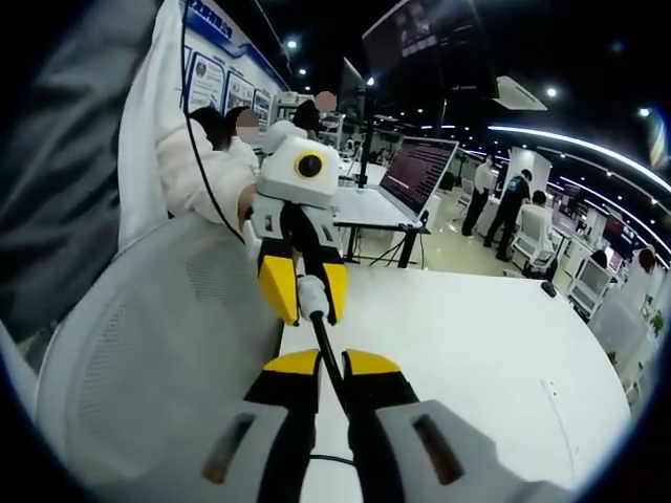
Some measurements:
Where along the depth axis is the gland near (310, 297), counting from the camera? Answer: About 5.8 inches
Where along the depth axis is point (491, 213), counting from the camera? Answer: About 128.3 inches
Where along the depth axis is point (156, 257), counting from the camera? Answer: About 6.9 inches
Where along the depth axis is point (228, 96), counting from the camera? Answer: About 73.1 inches
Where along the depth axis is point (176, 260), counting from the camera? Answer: About 8.0 inches
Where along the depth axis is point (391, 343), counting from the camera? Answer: About 15.1 inches
